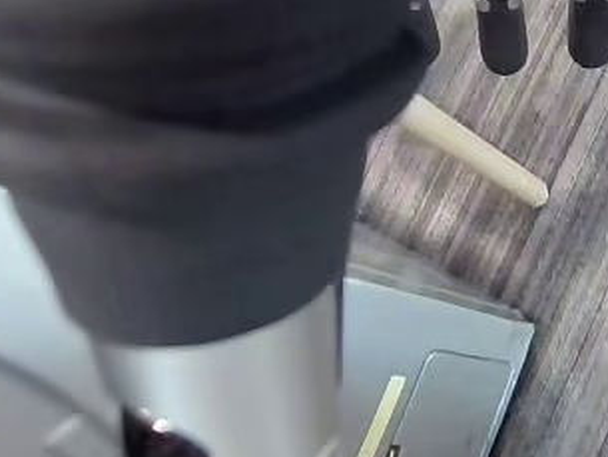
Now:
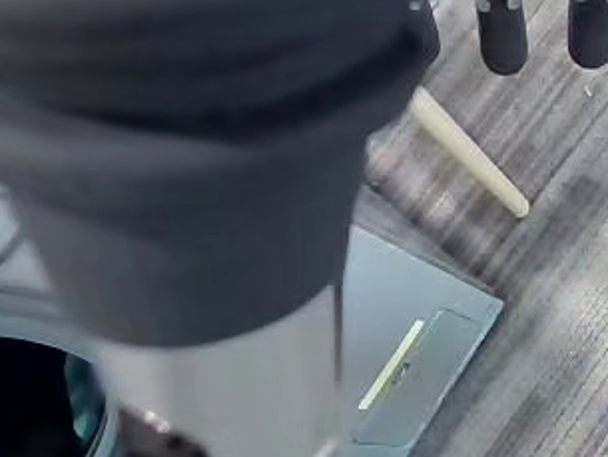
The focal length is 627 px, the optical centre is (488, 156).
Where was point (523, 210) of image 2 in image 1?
[541, 196]
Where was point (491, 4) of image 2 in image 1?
on the gripper
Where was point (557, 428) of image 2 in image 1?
out of view
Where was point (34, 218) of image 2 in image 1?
on the gripper
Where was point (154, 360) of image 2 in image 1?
on the gripper
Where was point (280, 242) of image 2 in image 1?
on the gripper
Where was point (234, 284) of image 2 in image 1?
on the gripper
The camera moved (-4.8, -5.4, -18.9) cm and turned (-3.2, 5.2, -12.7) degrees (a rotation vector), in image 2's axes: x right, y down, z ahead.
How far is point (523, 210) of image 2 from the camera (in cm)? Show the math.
Match in image 1: (541, 196)
Lens distortion: small
Corrected for the turn = (541, 196) rotated by (3.2, -5.2, 12.7) degrees = (478, 165)
Disparity in x = 478 - 523 = -45 px
Pixels from centre = 478 - 488 = -10 px
Depth = (focal length * move right - pixels from centre * move ahead) / disparity = (627 * (-4.8) - (-10) * (-18.9)) / (-45) = (-3009.6 - 189) / (-45) = -3198.6 / (-45) = 71.1 cm
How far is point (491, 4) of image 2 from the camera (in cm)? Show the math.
Match in image 1: it moves with the camera, so can't triangulate
Depth by eye: about 16.5 cm
